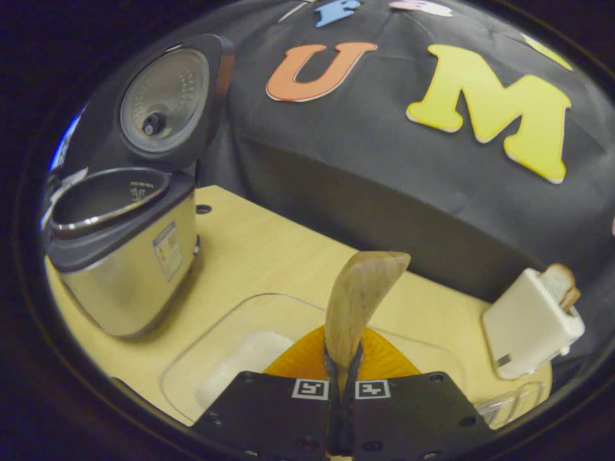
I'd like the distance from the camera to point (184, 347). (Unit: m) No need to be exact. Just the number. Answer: 0.18
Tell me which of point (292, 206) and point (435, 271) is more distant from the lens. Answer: point (292, 206)
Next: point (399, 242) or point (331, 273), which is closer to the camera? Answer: point (331, 273)
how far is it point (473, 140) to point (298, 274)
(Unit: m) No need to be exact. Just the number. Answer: 0.45
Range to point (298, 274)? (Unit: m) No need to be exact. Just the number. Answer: 0.35
